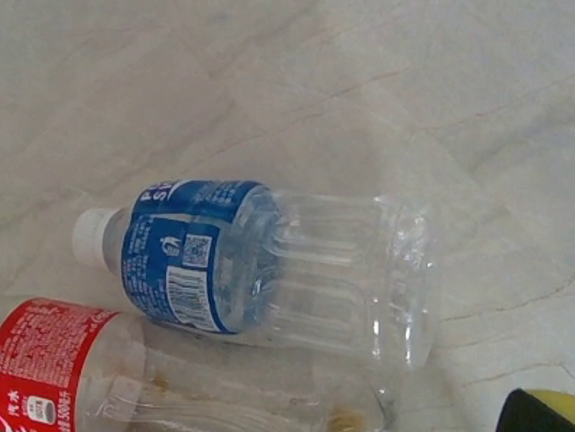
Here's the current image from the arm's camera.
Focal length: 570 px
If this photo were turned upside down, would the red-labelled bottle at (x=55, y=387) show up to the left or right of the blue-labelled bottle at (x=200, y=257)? right
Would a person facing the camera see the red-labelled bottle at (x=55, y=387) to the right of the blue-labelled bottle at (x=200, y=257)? yes
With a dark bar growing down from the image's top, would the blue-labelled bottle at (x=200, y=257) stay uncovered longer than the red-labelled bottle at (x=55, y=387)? no
